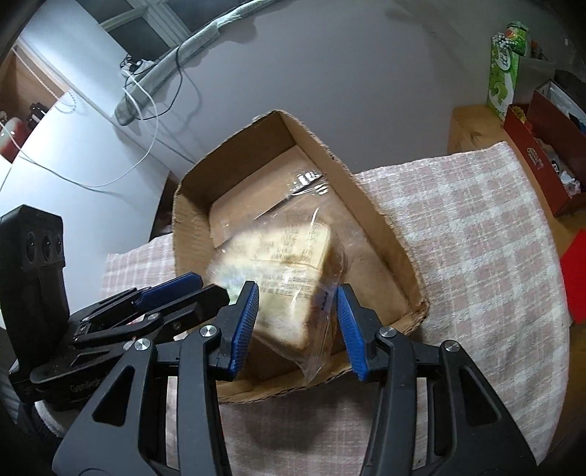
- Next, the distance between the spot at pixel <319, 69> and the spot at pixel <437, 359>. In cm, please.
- 56.1 centimeters
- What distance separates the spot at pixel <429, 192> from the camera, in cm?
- 18.5 centimeters
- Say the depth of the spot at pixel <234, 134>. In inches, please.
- 9.7 inches
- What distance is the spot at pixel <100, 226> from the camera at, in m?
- 0.442 meters
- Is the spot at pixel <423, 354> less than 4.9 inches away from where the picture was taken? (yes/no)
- yes
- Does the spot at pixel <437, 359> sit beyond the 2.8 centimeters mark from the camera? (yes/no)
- yes
